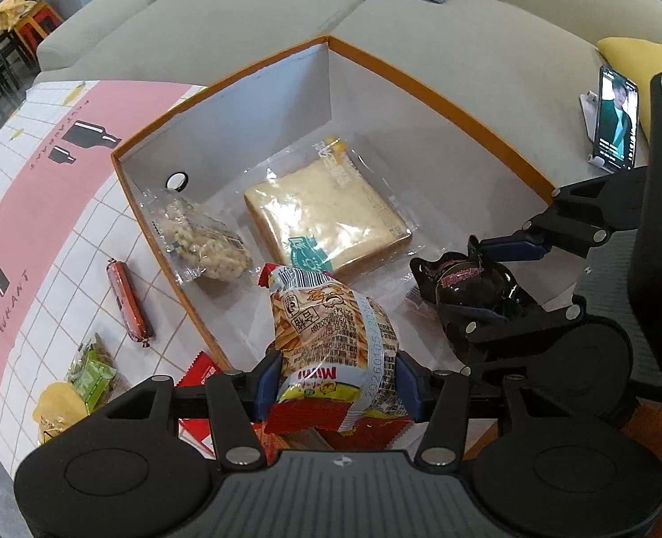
Question: In this picture, how far from the camera is the puffed-snack bag at pixel (x=202, y=240)? No need to be exact.
Answer: 22 centimetres

Question: Judging from the image, how far is the point at (x=83, y=407) from the grey sofa at pixel (x=473, y=40)? No need to be exact.
Answer: 72 centimetres

Question: Does the camera see the red sausage at pixel (x=128, y=303) at a greater distance than the green packet at pixel (x=92, y=375)?
Answer: yes

Question: Depth reading at the dark shiny wrapped snack at pixel (x=468, y=281)? No need to be exact.
Answer: 19 centimetres

Question: what's the real distance the green packet at pixel (x=92, y=375) to the puffed-snack bag at pixel (x=202, y=240)
No need to be exact.
Answer: 16 centimetres

Question: Quick one: depth of the grey sofa at pixel (x=473, y=40)? No need to be exact.
Answer: 42 centimetres

Question: Please tell me whether the point at (x=103, y=212) or the orange-rimmed white box at pixel (x=426, y=93) is farther from the camera.
Answer: the point at (x=103, y=212)

